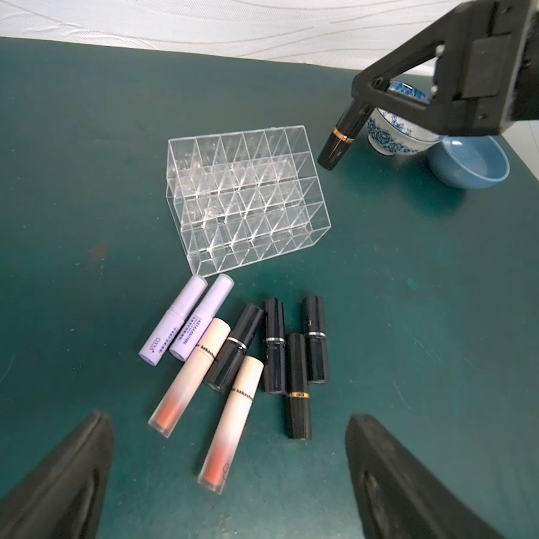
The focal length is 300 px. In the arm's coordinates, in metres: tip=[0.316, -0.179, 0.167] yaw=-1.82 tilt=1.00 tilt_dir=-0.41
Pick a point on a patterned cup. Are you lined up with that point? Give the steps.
Patterned cup: pixel (391, 135)
Spot straight below the gripper: (180, 437)
Gap right in the picture ~ 0.244 m
Gap up in the picture ~ 0.320 m
Picture right, in the arm's axes = (cos(yaw), sin(yaw)) = (cos(-1.82), sin(-1.82)) = (-0.247, -0.969)
Picture up, in the arm's axes = (-sin(yaw), cos(yaw)) = (0.969, -0.247)
Move = gap right * picture right + gap up * picture up = 0.244 * (-0.247, -0.969) + 0.320 * (0.969, -0.247) = (0.250, -0.315) m
New position = tip + move = (0.316, -0.179) + (0.250, -0.315) = (0.566, -0.494) m
Length of the move = sqrt(0.250**2 + (-0.315)**2) = 0.402 m
Lined up (within 0.02 m)? 0.402 >= 0.02, so no
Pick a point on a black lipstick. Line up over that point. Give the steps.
Black lipstick: pixel (341, 135)
Spot straight below the gripper: (180, 437)
Gap right in the picture ~ 0.104 m
Gap up in the picture ~ 0.201 m
Picture right, in the arm's axes = (cos(yaw), sin(yaw)) = (cos(-1.82), sin(-1.82)) = (-0.247, -0.969)
Picture up, in the arm's axes = (-sin(yaw), cos(yaw)) = (0.969, -0.247)
Move = gap right * picture right + gap up * picture up = 0.104 * (-0.247, -0.969) + 0.201 * (0.969, -0.247) = (0.169, -0.150) m
New position = tip + move = (0.316, -0.179) + (0.169, -0.150) = (0.485, -0.329) m
Length of the move = sqrt(0.169**2 + (-0.150)**2) = 0.226 m
Lined up to begin with (within 0.02 m)? 0.226 >= 0.02, so no
